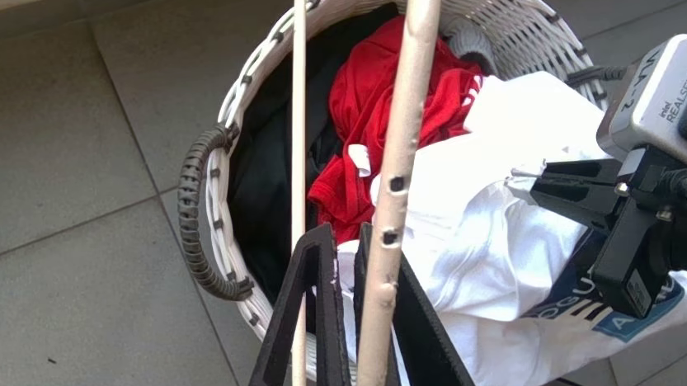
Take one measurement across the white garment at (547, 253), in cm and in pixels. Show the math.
True size ~ 23.6 cm
Endpoints: (470, 111), (604, 357)
Size in the image = sqrt((604 - 470)**2 + (357 - 111)**2) = 280 px
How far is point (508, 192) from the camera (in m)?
0.343
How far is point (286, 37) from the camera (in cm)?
40.7
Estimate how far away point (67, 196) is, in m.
0.670
